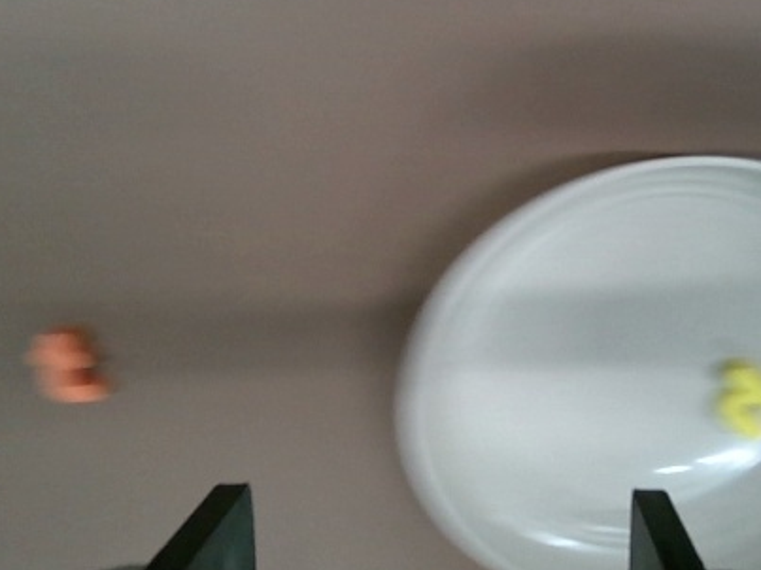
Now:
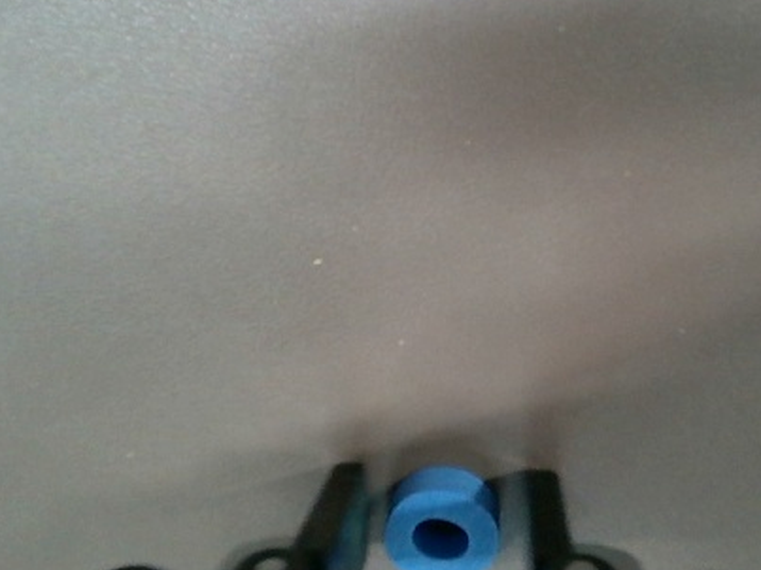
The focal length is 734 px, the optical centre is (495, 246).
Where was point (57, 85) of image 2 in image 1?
out of view
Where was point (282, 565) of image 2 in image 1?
on the gripper
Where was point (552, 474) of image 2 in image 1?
on the gripper
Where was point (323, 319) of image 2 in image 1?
out of view
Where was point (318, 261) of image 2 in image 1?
out of view
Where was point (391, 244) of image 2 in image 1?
out of view
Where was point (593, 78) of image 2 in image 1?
out of view
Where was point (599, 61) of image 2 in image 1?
out of view
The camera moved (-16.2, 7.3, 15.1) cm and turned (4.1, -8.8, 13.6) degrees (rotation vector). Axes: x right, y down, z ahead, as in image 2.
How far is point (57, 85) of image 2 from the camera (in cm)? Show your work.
In image 1: out of view, so can't triangulate
Depth ~ 13.1 cm
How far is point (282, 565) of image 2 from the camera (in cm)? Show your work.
In image 1: it moves with the camera, so can't triangulate
Depth ~ 11.7 cm
